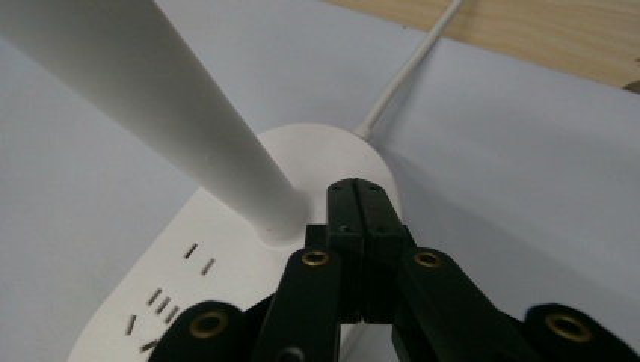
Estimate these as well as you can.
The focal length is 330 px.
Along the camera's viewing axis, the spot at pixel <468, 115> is 18 cm out.
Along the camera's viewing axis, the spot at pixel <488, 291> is 14 cm out.
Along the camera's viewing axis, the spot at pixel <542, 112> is 17 cm out.
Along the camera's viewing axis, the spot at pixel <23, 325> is 19 cm out.
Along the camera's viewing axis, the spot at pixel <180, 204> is 20 cm out.
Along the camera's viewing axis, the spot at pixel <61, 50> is 5 cm out.
